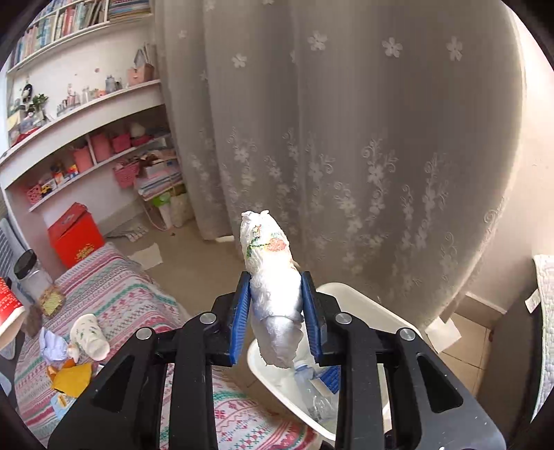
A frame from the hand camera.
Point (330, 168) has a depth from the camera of 0.362 m.
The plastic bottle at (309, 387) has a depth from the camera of 0.385 m.
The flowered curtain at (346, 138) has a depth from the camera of 0.329 m.
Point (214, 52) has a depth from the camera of 0.379 m.
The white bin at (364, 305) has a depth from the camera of 0.339 m.
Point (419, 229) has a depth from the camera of 0.310 m.
